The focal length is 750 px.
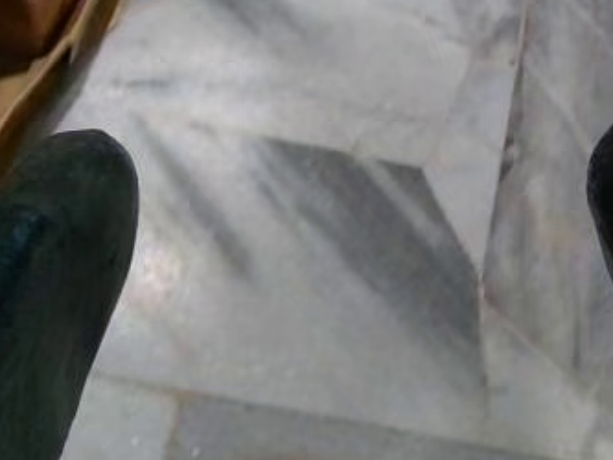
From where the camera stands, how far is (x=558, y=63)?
1.029 metres

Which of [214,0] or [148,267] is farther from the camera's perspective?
[214,0]

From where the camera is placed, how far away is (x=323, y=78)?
963mm

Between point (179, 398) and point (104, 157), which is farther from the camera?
point (179, 398)

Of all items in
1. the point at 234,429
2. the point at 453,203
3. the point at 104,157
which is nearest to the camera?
the point at 104,157

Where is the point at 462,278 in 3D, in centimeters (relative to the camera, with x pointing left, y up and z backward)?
(-18.1, -5.5, -88.1)

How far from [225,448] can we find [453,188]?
0.403 metres

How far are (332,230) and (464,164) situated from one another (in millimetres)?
197

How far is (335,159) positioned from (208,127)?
16.0 cm

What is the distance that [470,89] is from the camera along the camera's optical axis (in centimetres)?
98.8

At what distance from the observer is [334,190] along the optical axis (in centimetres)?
90.1

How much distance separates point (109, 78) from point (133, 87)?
3.3 cm

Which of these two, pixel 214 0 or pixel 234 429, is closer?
pixel 234 429

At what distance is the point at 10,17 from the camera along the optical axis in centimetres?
83.6

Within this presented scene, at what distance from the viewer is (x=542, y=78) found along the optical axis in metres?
1.014

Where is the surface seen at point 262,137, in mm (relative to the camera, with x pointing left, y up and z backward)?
(54, 114, -916)

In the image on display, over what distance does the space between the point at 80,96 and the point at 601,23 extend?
74.1 centimetres

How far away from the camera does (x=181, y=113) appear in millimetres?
912

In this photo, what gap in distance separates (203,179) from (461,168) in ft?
1.048

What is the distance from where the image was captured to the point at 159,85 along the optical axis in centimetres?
92.3

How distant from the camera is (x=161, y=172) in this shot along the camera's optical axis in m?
0.879

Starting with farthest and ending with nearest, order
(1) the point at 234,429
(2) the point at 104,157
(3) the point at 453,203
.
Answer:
(3) the point at 453,203 > (1) the point at 234,429 > (2) the point at 104,157

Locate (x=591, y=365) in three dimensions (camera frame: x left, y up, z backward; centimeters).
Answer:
(-32.1, -15.0, -86.5)
